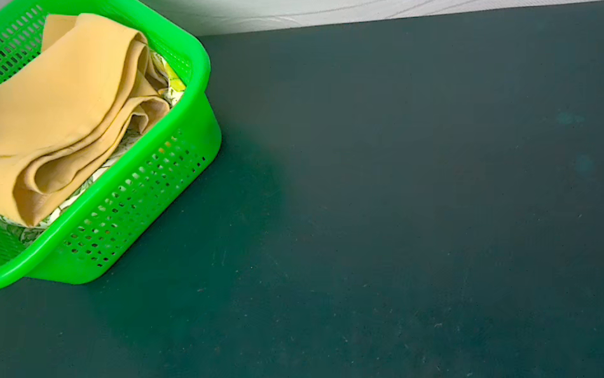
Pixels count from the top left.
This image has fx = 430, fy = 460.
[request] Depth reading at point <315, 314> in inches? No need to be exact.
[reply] about 13 inches
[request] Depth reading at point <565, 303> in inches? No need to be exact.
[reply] about 11 inches
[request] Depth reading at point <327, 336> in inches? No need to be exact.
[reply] about 13 inches
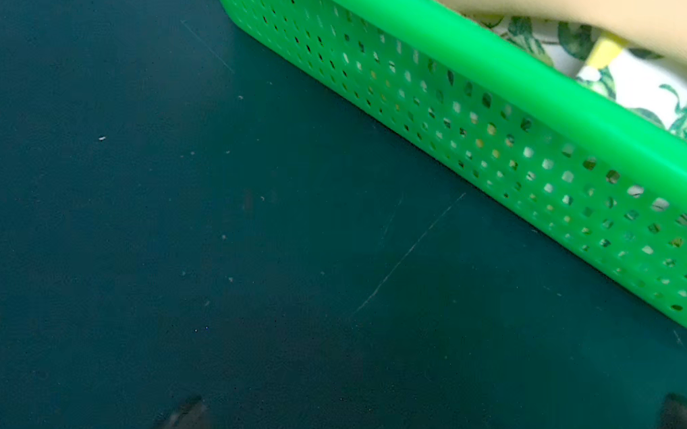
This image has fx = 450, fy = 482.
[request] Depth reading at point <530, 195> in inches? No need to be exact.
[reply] about 6 inches
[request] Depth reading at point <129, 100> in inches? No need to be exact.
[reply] about 10 inches
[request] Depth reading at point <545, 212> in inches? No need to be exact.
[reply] about 6 inches
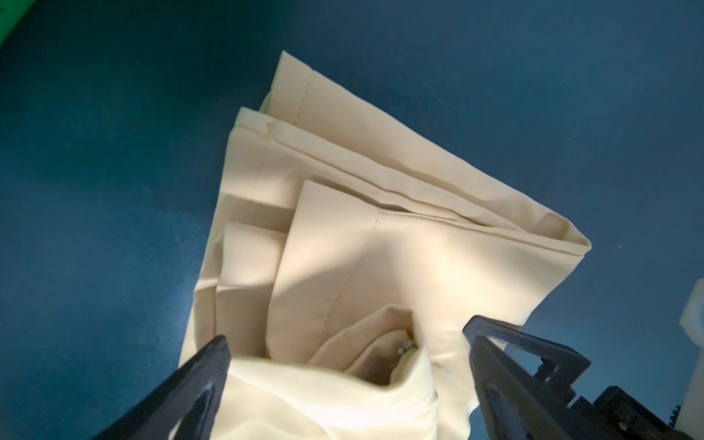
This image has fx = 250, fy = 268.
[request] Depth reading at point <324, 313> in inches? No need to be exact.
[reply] about 5 inches
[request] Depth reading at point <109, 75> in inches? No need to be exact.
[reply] about 4 inches
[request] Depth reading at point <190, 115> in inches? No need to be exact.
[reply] about 4 inches
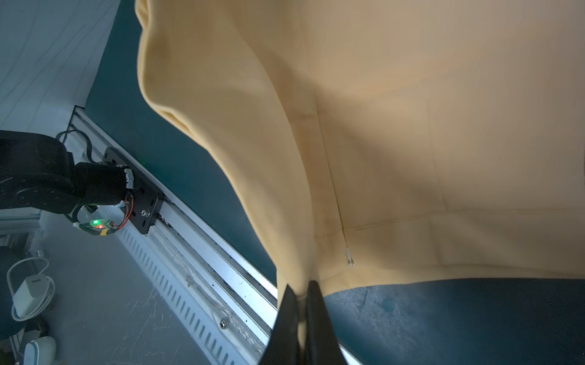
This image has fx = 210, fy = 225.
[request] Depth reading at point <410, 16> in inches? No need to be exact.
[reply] about 7 inches
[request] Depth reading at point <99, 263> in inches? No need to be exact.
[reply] about 16 inches
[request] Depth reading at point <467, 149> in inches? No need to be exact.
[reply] about 6 inches
